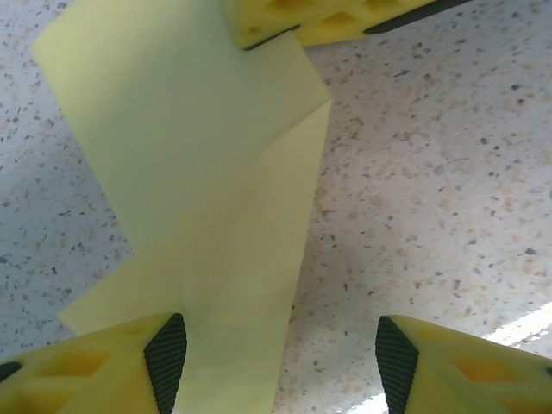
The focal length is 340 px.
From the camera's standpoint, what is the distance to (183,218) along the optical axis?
13.8 cm

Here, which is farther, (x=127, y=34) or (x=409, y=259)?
(x=127, y=34)

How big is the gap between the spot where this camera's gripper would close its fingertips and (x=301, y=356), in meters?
0.041

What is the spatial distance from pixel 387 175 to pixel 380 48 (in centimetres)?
4.8

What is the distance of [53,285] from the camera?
0.151m

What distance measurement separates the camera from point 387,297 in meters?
0.121

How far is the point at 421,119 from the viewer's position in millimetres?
121

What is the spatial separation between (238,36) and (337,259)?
8.2cm

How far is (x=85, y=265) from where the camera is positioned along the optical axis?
0.148 meters

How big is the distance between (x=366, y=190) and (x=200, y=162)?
6.6 centimetres

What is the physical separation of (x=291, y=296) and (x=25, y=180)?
0.446 ft

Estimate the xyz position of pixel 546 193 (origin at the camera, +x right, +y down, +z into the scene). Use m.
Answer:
(0.091, -0.004, 0.112)

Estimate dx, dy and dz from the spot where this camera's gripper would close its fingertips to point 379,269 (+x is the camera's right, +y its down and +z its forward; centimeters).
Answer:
(3.6, -1.1, 2.9)

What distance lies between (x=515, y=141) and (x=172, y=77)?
0.432 feet

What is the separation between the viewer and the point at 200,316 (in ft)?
0.438

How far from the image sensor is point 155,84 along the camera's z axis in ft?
0.461

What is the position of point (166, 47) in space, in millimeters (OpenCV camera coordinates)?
(-45, -66, 139)

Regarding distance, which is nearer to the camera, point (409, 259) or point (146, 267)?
point (409, 259)

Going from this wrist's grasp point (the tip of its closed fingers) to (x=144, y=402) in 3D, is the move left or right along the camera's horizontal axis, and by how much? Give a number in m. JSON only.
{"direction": "left", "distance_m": 0.028}

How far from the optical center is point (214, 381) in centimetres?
13.2

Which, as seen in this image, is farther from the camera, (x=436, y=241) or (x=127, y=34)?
(x=127, y=34)

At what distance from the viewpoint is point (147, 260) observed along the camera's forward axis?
140 mm

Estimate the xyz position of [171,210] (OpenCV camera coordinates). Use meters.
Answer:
(-0.043, 0.002, 0.139)

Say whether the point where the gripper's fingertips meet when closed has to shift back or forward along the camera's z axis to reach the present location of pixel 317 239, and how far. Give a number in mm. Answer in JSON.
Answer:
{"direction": "forward", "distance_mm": 34}

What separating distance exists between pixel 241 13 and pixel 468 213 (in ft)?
0.319
